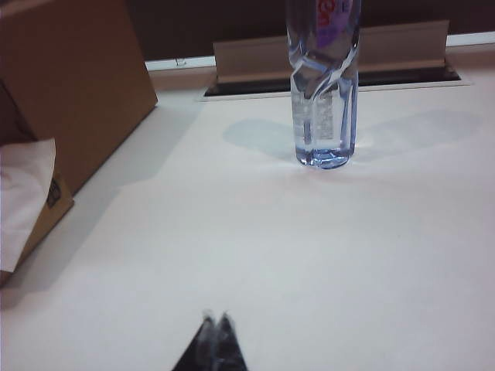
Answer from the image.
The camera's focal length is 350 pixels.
* **lateral correction for the brown box seen at (76, 88):** 7.4 inches to the left
* **the bottle seen at (322, 26) left/right from fingers:** 2.3 inches to the right
* **measured depth of the bottle seen at (322, 26):** 10.9 inches
* **jaw tips to the brown box seen at (76, 88) forward along the tool axis:** 12.3 inches
